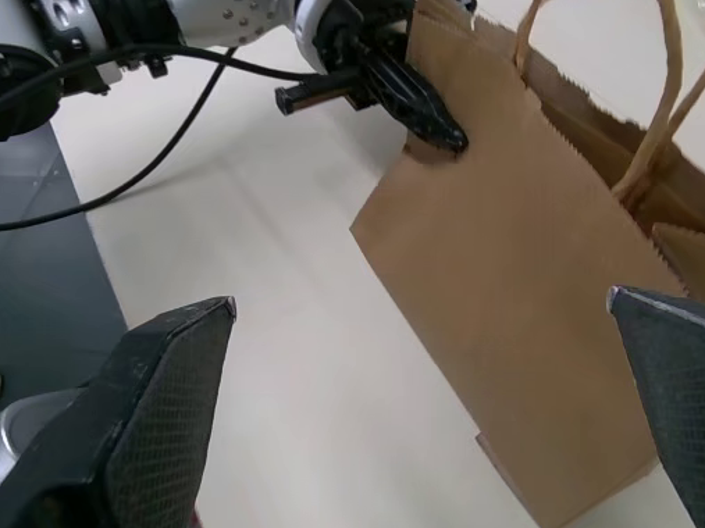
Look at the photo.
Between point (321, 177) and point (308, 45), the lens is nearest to point (308, 45).
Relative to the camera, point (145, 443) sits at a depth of 6.6 cm.
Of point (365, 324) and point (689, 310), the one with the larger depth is point (365, 324).
